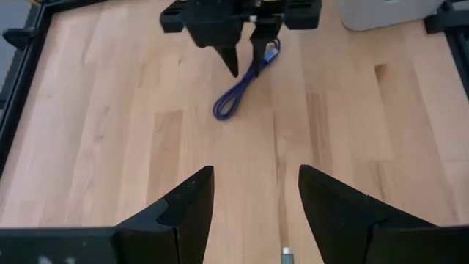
Across and up/down, how far is the black arm mount at (212,18) from where the TCP is pointing?
Shift it 3.1 centimeters left and 7.9 centimeters up.
Along the tool's pointing axis, how far past the tip is the black arm mount at (212,18)?
It's 12.6 centimeters.
